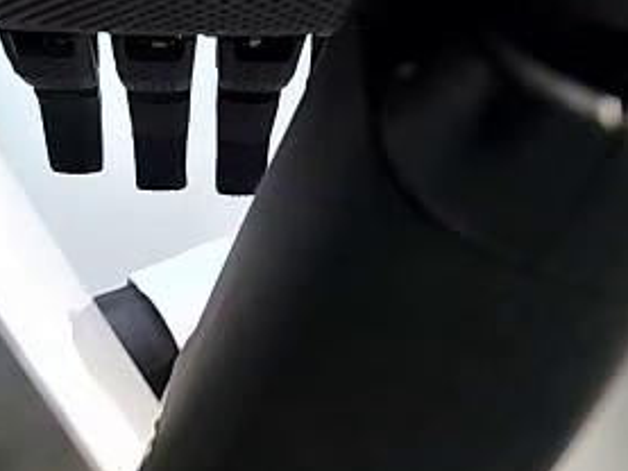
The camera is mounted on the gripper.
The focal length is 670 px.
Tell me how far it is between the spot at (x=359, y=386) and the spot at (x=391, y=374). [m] roughly 0.003 m
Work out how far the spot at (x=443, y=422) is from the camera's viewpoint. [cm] It's roughly 5.9 cm from the lens.
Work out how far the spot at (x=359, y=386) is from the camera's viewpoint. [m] About 0.058 m.
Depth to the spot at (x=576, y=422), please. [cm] Close to 6.1 cm.
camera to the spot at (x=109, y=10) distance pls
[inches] Depth: 3.2 in.
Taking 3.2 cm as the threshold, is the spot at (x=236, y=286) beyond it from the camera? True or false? True.
